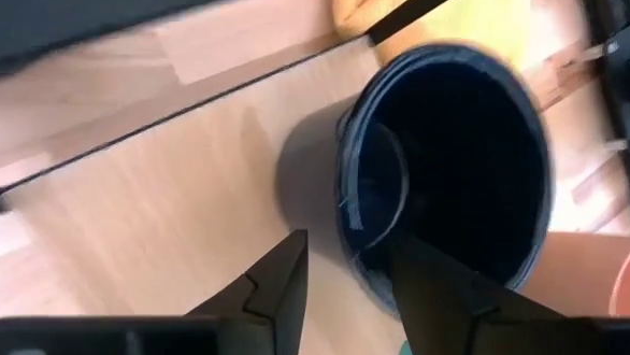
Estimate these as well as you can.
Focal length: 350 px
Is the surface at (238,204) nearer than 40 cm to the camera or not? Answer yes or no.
Yes.

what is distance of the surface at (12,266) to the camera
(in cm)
17.3

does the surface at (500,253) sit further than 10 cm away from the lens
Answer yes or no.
Yes.

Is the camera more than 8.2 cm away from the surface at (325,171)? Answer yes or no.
Yes.

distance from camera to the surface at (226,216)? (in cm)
17.5

